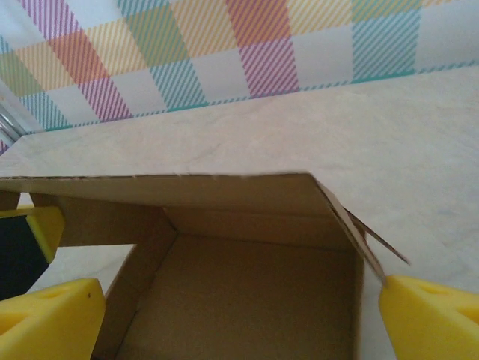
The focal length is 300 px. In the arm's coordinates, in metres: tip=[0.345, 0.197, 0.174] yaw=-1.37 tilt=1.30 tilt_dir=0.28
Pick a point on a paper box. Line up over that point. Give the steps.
Paper box: pixel (239, 277)
Spot straight below the gripper: below the image
Error right in the image ≈ -0.042 m
Error up in the image ≈ 0.095 m
Image right, in the arm's axes = (cos(yaw), sin(yaw)) = (cos(-1.37), sin(-1.37)) = (0.199, -0.980)
Image up, in the arm's axes = (-sin(yaw), cos(yaw)) = (0.980, 0.199)
Move = error right × image right + error up × image up = -0.042 × (0.199, -0.980) + 0.095 × (0.980, 0.199) = (0.085, 0.060) m
Target = tip + move = (0.345, 0.197) + (0.085, 0.060) = (0.430, 0.257) m
Distance to move = √(0.085² + 0.060²) = 0.104 m
Already lined up (within 0.02 m)? 0.104 ≥ 0.02, so no
